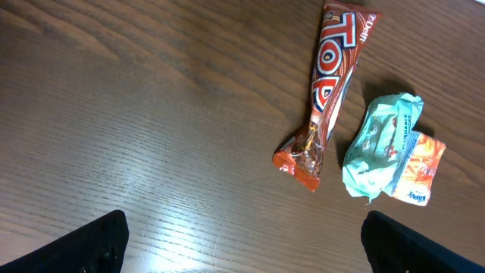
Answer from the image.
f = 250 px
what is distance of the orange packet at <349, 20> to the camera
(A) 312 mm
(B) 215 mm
(B)
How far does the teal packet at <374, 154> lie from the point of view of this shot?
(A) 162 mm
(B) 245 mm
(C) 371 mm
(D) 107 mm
(B)
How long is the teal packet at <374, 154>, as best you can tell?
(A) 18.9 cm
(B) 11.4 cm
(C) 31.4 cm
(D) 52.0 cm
(B)
